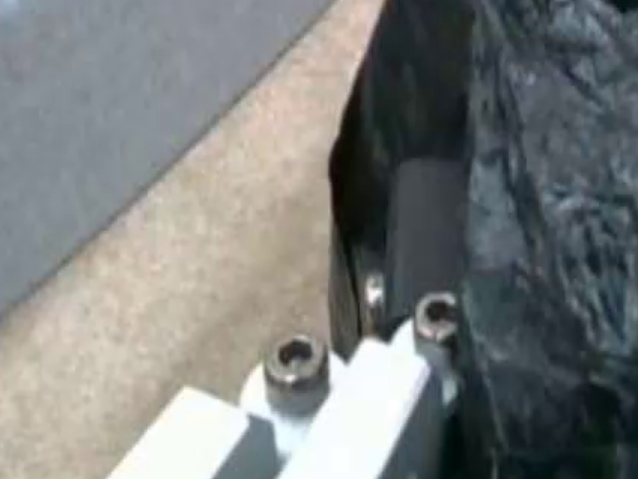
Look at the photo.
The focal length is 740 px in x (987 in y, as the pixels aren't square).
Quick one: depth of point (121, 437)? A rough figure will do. About 0.52 meters.
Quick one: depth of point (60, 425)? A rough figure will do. About 0.53 meters.
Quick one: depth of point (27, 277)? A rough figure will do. About 0.56 meters.
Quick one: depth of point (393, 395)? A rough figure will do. About 0.09 meters.
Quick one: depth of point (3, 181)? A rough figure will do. About 0.51 meters.
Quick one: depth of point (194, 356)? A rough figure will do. About 0.54 meters.
